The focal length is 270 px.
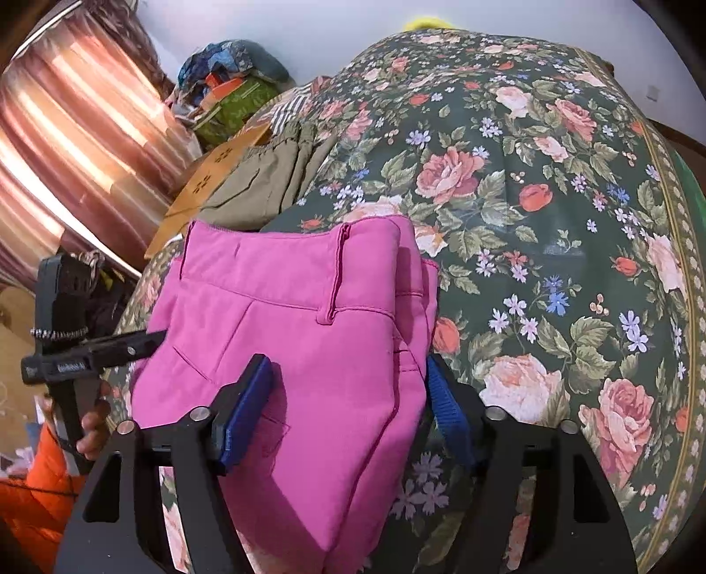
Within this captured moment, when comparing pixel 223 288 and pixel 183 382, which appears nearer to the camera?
pixel 183 382

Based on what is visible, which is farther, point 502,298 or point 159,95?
point 159,95

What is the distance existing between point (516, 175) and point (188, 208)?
2.586 ft

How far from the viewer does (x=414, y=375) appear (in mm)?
102

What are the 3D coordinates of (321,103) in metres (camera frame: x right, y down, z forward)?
(-0.052, -0.409, 0.486)

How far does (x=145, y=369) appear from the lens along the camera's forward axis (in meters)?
0.153

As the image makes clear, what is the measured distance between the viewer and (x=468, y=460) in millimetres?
61

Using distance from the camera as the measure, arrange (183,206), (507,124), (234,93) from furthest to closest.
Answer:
(234,93), (183,206), (507,124)

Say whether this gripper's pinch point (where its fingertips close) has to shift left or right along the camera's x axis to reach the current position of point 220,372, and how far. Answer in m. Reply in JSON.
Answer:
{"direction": "left", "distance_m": 0.065}

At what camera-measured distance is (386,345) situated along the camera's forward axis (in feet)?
0.331

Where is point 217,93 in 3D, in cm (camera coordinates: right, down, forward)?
(-71.8, -111.6, 109.7)

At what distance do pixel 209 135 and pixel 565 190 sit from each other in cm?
179.4

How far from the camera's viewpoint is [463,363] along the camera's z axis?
0.120 metres

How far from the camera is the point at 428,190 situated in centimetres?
21.1

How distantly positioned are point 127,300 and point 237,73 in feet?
4.518

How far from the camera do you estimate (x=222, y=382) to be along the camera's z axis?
122 mm

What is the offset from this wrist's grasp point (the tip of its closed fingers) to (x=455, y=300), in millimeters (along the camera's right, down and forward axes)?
(60, -32, 15)

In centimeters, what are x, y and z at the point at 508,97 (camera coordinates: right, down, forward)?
(16.4, -19.6, 18.2)

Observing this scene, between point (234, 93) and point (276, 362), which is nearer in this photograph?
point (276, 362)

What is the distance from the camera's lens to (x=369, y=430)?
87 mm

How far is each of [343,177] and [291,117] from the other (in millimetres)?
738

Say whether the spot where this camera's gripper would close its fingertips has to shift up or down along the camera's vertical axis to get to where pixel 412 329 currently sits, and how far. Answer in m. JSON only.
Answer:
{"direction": "up", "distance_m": 0.020}

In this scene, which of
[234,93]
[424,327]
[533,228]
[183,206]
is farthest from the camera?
[234,93]

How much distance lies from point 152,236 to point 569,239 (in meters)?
1.771

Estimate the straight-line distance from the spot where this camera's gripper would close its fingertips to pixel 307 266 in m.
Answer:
0.053

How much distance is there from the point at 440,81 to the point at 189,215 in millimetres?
667

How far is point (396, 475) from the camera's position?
86mm
